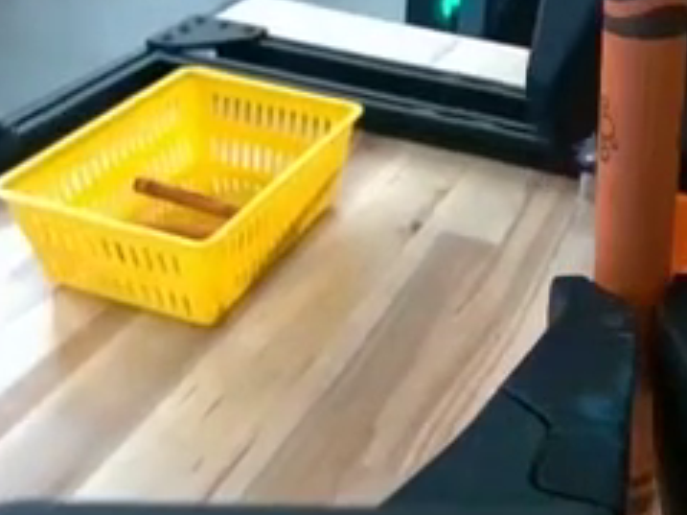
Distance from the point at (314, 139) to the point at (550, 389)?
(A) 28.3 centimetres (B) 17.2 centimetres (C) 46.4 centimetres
C
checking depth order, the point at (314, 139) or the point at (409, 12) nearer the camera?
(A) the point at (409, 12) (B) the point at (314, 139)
B
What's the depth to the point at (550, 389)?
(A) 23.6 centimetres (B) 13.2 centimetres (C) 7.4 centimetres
C
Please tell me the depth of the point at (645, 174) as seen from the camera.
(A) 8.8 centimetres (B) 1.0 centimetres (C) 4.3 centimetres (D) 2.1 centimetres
A
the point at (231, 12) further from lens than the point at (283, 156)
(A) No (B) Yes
B
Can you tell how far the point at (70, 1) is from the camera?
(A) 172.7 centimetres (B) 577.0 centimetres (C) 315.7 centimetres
C
